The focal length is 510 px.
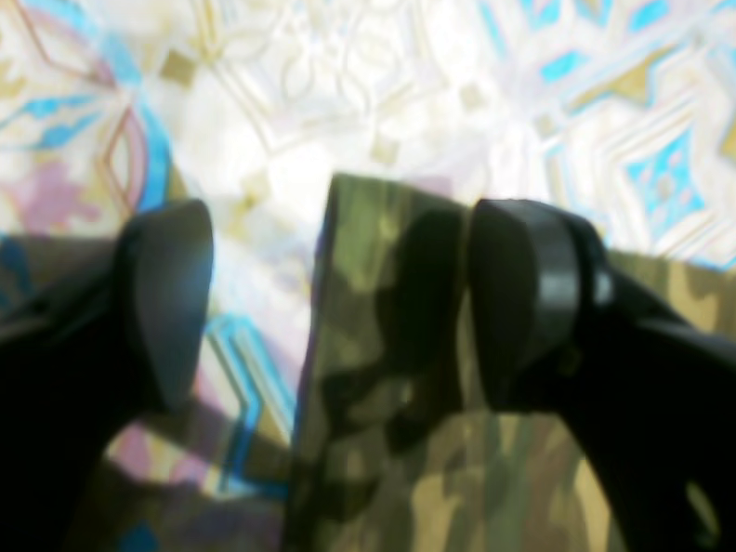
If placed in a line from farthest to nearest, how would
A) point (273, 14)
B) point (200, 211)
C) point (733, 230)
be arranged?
point (733, 230), point (273, 14), point (200, 211)

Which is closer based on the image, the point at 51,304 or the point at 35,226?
the point at 51,304

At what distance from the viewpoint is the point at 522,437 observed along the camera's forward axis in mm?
140

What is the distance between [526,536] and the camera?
0.144 metres

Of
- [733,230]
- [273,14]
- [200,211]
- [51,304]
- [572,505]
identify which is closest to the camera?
[51,304]

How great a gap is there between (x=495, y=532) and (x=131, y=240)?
12.3 cm

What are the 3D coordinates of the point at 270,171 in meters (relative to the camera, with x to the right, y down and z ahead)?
(-0.024, -0.026, 0.124)

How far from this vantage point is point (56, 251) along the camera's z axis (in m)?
0.109

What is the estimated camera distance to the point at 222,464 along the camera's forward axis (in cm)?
12.1

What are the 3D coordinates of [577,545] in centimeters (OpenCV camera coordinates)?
(6.0, 7.8, 14.8)

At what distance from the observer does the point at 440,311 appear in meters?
0.131

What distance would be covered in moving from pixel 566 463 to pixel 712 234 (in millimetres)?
92

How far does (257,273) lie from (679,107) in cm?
14.7

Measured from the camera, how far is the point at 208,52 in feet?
0.393

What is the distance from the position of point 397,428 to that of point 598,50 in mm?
129

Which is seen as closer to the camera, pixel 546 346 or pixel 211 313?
pixel 546 346

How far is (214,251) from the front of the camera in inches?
4.59

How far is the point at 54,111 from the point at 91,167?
0.015 metres

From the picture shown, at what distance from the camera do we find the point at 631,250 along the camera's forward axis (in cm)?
15.9

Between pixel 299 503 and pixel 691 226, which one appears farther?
pixel 691 226

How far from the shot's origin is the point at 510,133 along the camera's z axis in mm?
146

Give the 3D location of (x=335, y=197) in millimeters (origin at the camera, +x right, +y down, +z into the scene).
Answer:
(-8, -20, 129)

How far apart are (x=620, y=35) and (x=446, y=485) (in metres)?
0.145
